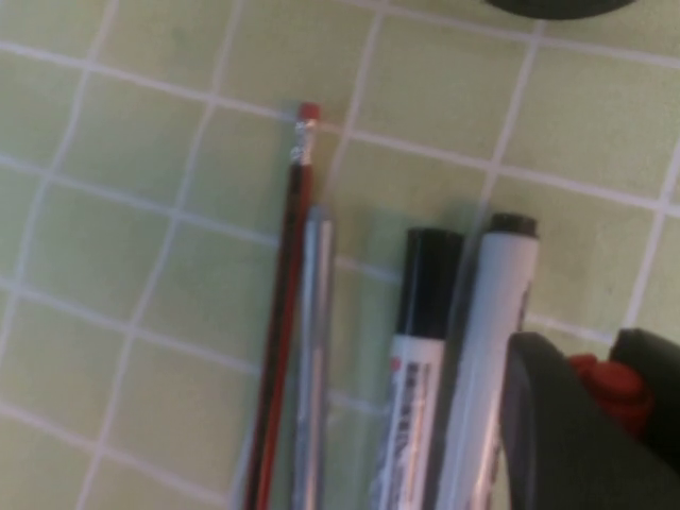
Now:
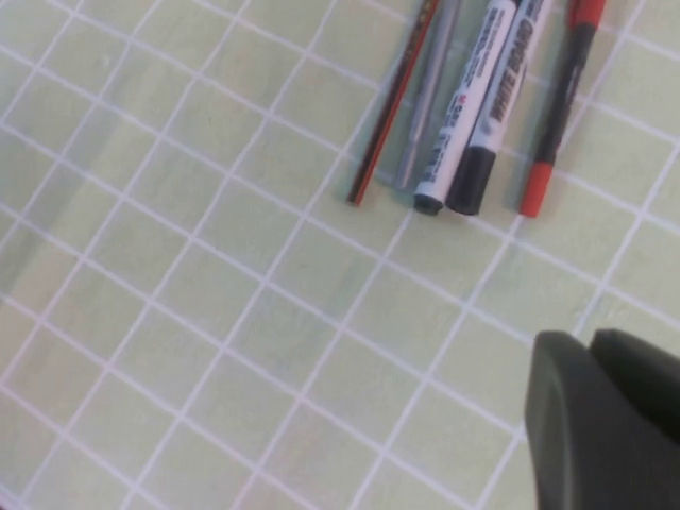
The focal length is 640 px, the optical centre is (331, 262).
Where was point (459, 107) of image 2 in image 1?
out of view
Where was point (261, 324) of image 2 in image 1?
out of view
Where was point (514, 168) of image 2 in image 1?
out of view
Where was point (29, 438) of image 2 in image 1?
out of view
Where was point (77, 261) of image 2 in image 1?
out of view
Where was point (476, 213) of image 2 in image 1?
out of view
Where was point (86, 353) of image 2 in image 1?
out of view
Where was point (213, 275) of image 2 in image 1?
out of view
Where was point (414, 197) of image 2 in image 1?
out of view
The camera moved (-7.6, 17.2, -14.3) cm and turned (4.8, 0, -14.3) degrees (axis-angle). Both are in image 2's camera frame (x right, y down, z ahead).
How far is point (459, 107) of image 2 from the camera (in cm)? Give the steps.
Same point in image 1: out of view, so can't triangulate
Depth ≈ 33.0 cm
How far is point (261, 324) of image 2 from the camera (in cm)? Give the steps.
Same point in image 1: out of view, so can't triangulate
Depth ≈ 33.6 cm
